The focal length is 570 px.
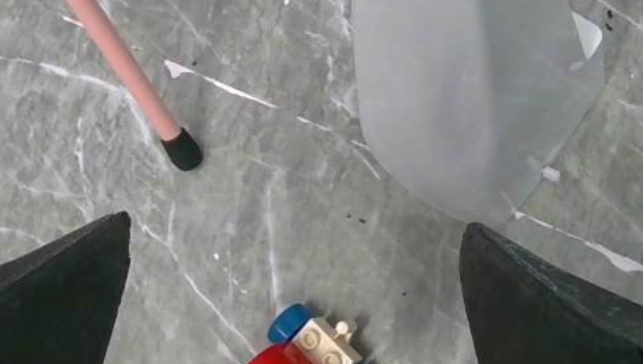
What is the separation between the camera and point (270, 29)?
377 mm

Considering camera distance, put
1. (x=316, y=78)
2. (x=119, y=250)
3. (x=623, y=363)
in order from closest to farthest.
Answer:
(x=623, y=363) → (x=119, y=250) → (x=316, y=78)

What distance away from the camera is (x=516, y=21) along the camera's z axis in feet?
0.56

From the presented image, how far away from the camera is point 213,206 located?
0.36 m

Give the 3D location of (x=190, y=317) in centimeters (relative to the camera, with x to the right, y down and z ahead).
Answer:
(-8.2, 8.4, 35.4)

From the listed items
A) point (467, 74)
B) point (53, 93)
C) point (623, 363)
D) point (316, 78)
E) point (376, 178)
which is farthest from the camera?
point (53, 93)

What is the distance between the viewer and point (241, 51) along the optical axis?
1.248 feet

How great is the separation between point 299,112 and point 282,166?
1.41 inches

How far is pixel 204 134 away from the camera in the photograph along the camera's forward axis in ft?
1.24

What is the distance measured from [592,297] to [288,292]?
25.5cm

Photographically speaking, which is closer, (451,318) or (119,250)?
(119,250)

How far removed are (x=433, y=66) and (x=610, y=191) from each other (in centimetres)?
16.3

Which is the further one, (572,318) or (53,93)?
(53,93)

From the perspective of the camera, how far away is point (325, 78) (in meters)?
0.36

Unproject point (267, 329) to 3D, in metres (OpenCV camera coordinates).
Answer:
(-0.032, 0.087, 0.338)

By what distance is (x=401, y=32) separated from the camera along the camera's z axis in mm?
177

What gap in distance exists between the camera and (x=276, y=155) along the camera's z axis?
0.36 metres

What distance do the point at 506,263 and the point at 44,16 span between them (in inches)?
17.57

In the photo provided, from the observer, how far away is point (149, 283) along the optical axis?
1.209 feet

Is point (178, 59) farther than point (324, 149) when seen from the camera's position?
Yes

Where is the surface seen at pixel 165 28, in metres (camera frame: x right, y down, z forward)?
(-0.113, -0.111, 0.405)

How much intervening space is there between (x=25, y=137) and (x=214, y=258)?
0.19 m

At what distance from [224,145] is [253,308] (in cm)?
10.6
